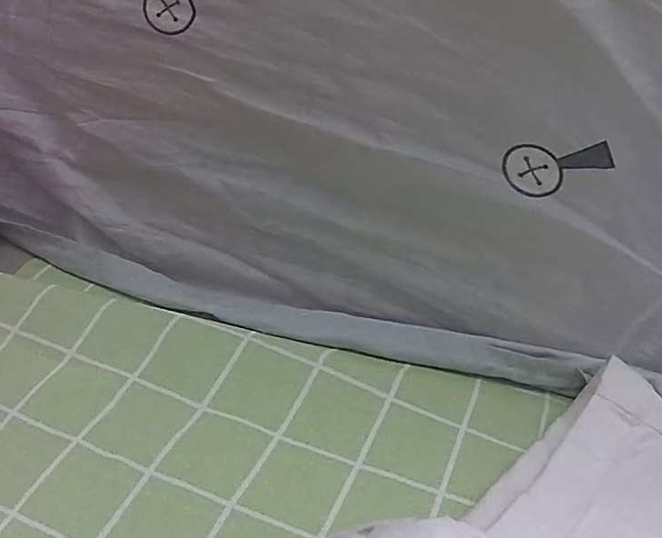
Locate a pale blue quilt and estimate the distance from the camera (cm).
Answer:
(396, 86), 29.9 cm

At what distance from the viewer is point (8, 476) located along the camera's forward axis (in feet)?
0.803

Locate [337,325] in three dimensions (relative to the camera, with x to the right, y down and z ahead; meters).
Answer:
(0.003, 0.030, 0.350)

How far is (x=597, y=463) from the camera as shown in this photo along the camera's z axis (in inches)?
11.13

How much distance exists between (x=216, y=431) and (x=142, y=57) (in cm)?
19.5

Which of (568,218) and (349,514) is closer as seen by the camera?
(349,514)

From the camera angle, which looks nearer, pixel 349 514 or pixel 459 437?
pixel 349 514

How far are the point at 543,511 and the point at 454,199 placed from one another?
0.487 ft

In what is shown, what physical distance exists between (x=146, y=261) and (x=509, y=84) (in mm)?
221

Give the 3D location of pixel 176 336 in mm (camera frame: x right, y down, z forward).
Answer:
(-76, 32, 328)

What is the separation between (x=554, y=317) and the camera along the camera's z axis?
33.1cm

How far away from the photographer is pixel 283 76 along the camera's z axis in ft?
1.026

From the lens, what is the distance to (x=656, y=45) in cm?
25.1

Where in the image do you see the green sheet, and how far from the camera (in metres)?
[144,455], 0.265 metres

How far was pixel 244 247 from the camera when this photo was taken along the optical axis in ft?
1.199

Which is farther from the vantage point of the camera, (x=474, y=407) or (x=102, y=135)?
(x=102, y=135)

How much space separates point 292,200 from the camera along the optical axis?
344 millimetres

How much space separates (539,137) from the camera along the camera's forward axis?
0.952 feet

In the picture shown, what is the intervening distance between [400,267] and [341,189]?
0.162 ft
